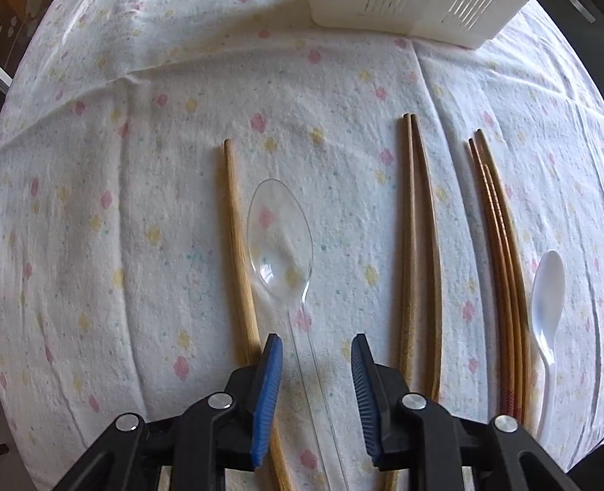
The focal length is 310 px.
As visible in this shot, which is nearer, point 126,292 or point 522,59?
point 126,292

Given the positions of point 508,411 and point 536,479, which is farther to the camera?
point 508,411

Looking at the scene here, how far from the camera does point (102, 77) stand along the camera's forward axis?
0.474ft

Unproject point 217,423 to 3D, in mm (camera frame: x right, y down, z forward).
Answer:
(-23, 46, 68)

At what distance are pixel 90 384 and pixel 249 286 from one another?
101mm

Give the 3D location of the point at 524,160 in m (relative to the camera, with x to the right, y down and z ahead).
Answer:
(0.147, -0.060, 0.160)

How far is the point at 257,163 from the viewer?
14.3 centimetres

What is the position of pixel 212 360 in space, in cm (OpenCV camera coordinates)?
(-4.0, 5.1, 12.7)

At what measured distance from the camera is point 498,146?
159 mm

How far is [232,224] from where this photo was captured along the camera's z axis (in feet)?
0.441

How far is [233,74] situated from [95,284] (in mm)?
132

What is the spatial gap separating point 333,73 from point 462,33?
0.107 meters

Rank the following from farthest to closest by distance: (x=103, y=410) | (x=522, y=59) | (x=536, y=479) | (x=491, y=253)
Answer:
1. (x=522, y=59)
2. (x=491, y=253)
3. (x=103, y=410)
4. (x=536, y=479)

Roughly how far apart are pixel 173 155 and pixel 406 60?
0.488 ft

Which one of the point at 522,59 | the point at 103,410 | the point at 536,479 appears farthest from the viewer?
the point at 522,59

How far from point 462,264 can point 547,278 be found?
61 millimetres

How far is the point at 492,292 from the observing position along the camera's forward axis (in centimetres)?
14.3

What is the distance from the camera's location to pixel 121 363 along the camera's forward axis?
122 mm

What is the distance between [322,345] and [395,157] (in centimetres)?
10.0

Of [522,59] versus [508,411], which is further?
[522,59]

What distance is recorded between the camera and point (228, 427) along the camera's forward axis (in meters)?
0.070

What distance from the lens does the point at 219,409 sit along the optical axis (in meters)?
0.072

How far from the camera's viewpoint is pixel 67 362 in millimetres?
118
